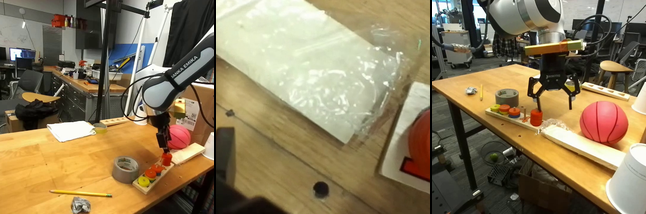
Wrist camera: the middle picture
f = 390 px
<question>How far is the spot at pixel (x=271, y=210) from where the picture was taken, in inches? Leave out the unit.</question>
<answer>3.7</answer>
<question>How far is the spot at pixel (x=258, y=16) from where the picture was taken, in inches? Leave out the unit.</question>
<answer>8.2</answer>
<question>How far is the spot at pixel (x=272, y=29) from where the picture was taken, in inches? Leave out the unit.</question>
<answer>8.2</answer>
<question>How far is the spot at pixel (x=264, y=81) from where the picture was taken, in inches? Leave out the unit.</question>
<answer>8.1</answer>
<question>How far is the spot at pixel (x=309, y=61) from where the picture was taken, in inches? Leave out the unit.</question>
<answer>8.2</answer>
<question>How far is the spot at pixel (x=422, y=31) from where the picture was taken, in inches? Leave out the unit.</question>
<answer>9.0</answer>
